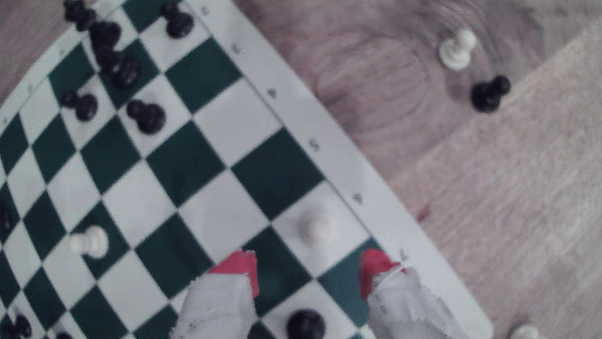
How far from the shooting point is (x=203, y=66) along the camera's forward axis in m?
0.224

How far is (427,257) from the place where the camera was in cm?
20.4

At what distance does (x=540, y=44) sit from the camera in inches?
8.52

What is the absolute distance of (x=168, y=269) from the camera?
0.210 meters

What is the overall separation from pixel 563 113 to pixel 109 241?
285 millimetres

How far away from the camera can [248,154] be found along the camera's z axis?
216mm

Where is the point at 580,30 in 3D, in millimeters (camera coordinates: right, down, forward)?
(199, -103, 216)

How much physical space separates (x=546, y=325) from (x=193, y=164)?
0.229m

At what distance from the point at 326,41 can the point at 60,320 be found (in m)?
0.245

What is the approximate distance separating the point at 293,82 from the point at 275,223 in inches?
2.96

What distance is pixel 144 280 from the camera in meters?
0.210

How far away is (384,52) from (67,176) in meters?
0.205

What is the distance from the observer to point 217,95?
221 mm

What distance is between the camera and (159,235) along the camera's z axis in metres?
0.213

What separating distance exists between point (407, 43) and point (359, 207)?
0.097 meters

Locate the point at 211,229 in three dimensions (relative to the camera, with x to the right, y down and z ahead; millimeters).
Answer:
(-47, 31, 212)

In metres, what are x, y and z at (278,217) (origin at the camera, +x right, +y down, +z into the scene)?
(-0.011, 0.024, 0.211)

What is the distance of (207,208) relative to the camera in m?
0.213
